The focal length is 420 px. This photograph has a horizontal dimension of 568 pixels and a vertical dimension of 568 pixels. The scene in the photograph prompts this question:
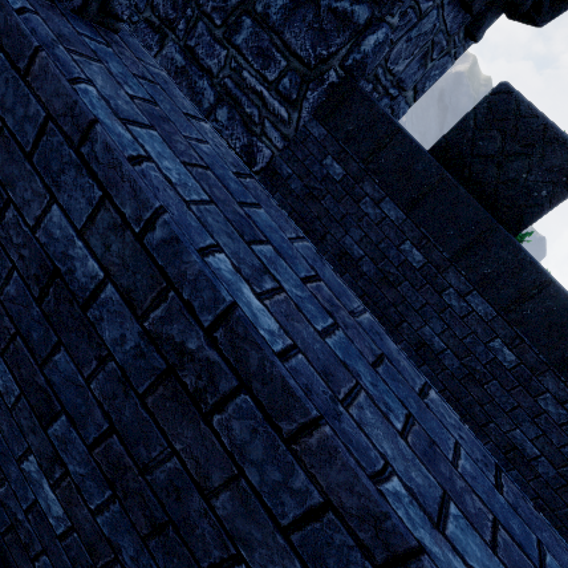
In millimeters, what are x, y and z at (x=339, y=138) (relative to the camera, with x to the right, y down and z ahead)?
(598, -1639, 4891)

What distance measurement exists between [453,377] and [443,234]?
1529 millimetres

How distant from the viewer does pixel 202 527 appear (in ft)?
5.46

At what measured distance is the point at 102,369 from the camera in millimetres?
1802

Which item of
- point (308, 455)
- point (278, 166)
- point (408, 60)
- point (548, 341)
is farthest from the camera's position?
point (408, 60)

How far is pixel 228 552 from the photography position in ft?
5.31

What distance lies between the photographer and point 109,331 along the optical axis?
175 centimetres

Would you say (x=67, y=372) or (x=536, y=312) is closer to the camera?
(x=67, y=372)

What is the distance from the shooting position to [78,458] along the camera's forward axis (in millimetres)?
1965

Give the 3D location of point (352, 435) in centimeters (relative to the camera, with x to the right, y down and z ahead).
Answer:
(21, 49, 138)

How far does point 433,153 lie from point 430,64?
90.6 inches

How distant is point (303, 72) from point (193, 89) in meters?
1.58

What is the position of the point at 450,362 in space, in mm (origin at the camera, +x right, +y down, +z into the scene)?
(1748, 846, 4708)

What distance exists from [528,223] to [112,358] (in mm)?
4609

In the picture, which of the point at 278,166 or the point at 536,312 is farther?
the point at 278,166

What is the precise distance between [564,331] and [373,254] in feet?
6.27

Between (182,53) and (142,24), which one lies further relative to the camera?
(142,24)

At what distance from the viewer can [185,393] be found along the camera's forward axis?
1.61 m

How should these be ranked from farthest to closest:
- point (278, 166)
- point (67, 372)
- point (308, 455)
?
point (278, 166)
point (67, 372)
point (308, 455)

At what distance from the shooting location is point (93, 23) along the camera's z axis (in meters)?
2.26

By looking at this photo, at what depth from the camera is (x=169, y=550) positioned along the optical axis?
1.77 metres

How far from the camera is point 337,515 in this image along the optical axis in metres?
1.39

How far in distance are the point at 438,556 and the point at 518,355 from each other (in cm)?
363
